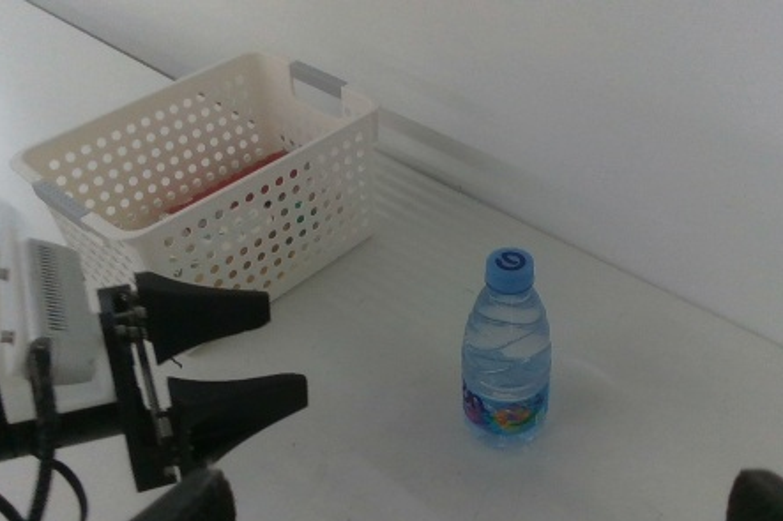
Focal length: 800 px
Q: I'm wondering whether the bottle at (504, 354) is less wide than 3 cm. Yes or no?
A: No
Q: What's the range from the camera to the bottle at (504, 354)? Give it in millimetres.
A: 526 mm
